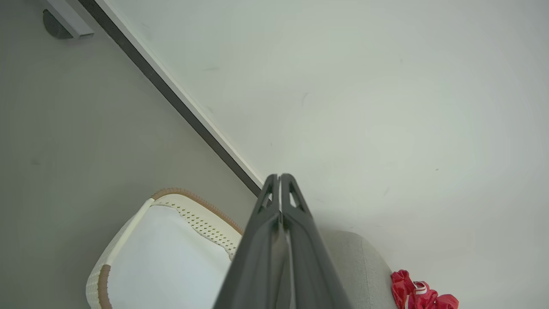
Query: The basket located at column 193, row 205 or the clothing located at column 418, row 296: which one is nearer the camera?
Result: the basket
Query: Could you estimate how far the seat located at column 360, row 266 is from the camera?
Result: 59 cm
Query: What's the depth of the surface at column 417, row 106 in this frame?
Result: 54 cm
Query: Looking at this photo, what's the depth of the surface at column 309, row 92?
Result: 57 cm
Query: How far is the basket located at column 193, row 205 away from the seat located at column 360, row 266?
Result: 49 cm
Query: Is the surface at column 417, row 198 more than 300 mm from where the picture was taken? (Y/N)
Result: Y
